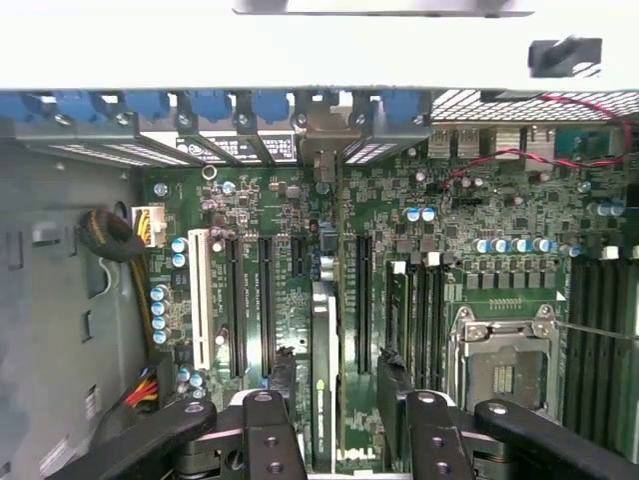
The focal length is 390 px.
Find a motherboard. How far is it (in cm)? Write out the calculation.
Position in the image: (426, 260)
Opposite edges: (152, 322), (631, 283)
Apparent span = √((631 - 152)² + (322 - 283)²) = 481 px
Real span ≈ 31.2 cm
Depth = focal length × real span / apparent span = 390 × 31.2 / 481 = 25.3 cm
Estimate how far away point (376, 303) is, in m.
0.254
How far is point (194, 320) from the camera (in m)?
0.239
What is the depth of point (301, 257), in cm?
24.8
